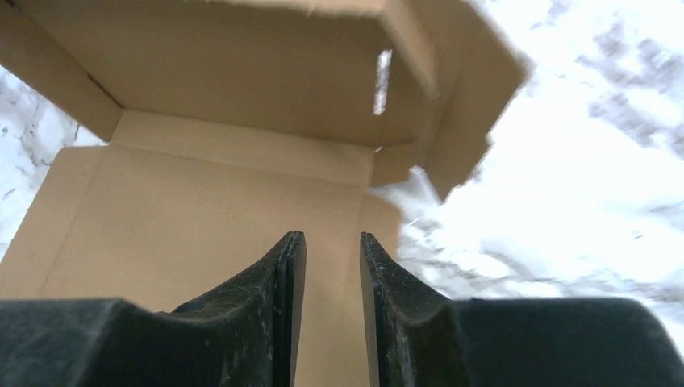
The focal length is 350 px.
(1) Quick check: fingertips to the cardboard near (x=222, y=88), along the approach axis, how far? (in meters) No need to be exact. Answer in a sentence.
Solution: Along the tool axis, the cardboard near (x=222, y=88) sits beyond the tool tip by 0.11 meters.
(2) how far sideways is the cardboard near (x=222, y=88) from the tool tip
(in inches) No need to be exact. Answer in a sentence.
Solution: The left/right gap between the gripper fingers and the cardboard near (x=222, y=88) measures 3 inches to the left.
